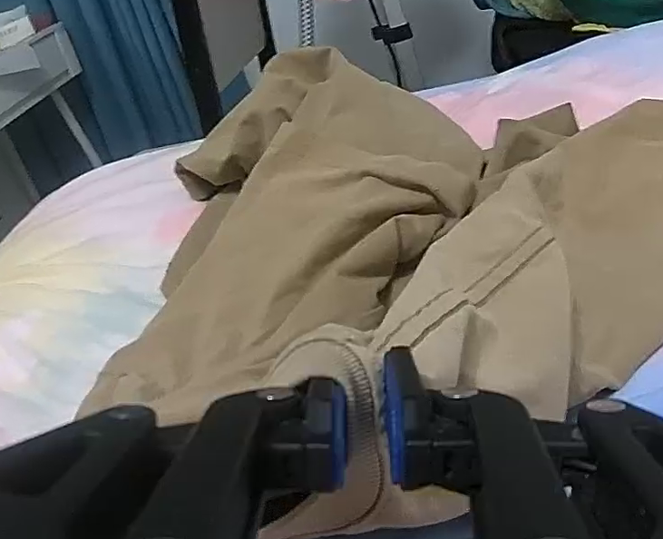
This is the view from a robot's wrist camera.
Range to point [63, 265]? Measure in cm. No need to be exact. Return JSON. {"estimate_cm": 54}
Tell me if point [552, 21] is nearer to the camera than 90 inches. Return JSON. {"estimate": true}
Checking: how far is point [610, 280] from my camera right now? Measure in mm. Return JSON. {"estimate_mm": 281}
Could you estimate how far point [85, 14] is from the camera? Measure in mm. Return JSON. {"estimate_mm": 1947}
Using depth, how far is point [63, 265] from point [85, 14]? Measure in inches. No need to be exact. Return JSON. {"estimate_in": 68}
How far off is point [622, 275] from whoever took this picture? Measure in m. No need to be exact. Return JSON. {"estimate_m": 0.28}
